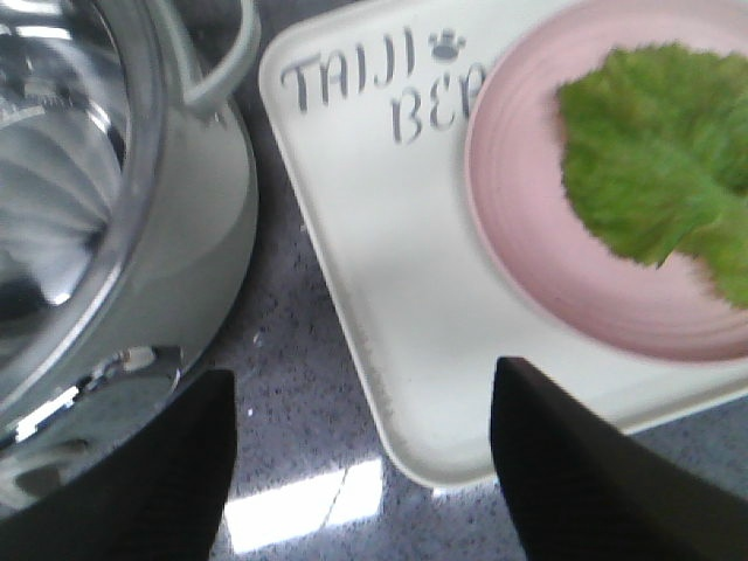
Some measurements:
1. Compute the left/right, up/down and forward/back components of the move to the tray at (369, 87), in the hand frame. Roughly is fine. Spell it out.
right one centimetre / up four centimetres / forward twenty-four centimetres
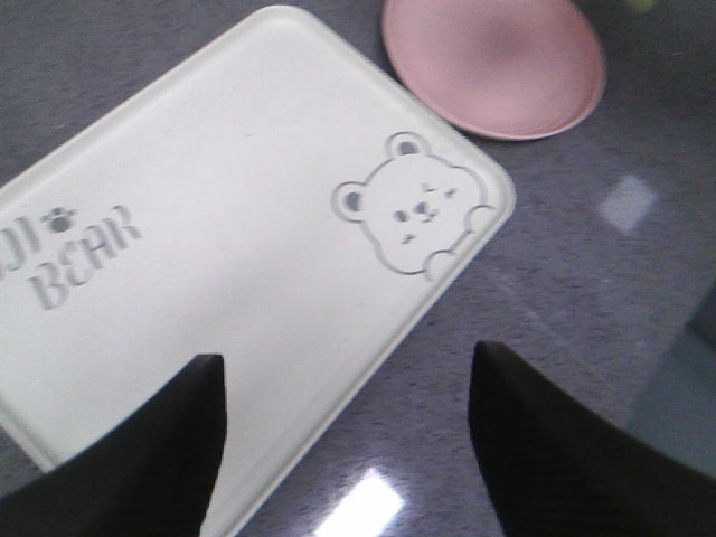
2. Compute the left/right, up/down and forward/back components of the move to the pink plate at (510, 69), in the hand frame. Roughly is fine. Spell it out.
right fifteen centimetres / up three centimetres / forward forty-two centimetres
